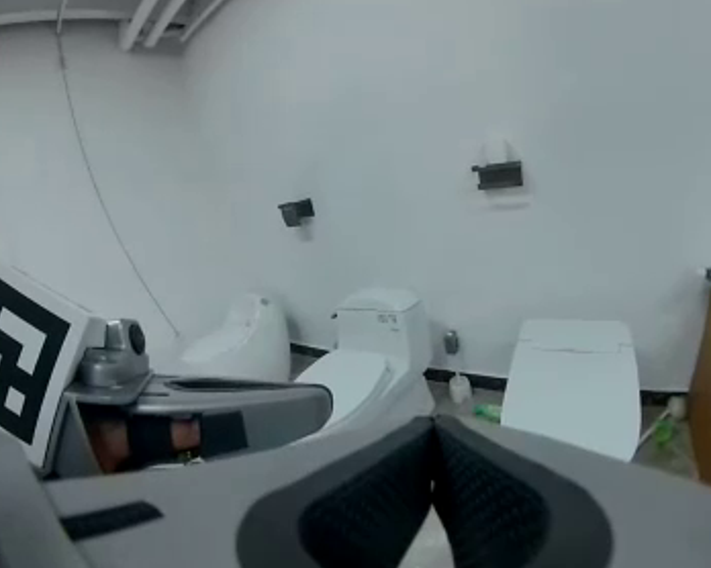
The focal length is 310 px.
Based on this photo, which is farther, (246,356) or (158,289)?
(158,289)

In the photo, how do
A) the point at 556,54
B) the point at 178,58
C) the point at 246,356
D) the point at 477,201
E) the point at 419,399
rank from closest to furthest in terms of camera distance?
the point at 556,54, the point at 477,201, the point at 419,399, the point at 246,356, the point at 178,58

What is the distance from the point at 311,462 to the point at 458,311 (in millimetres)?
1410

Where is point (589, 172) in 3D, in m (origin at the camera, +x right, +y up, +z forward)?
(0.797, 0.393, 0.830)

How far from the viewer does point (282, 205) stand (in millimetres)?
1759

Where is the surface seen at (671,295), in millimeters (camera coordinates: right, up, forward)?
(1150, -61, 769)

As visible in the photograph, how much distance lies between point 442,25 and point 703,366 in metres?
1.698

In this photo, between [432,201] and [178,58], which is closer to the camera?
[432,201]

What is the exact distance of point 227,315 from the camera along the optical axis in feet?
7.089

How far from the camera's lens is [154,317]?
87.62 inches

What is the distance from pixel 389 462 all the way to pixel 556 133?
1178 mm

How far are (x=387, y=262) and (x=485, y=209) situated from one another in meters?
0.580

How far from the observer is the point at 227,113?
1.914 metres

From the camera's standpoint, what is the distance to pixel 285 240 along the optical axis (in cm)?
198.4

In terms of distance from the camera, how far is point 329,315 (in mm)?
2000

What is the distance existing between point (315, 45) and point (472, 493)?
176.7 cm

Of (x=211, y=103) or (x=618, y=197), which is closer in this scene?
(x=618, y=197)

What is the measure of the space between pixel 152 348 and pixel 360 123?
214.0 centimetres

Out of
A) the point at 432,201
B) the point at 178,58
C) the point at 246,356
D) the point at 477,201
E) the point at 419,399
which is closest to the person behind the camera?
the point at 477,201

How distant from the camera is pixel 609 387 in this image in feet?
2.158

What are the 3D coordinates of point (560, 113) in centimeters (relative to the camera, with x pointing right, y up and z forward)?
(68.3, 60.0, 81.6)

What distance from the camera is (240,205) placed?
7.082 ft

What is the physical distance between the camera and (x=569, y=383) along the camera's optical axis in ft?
2.418
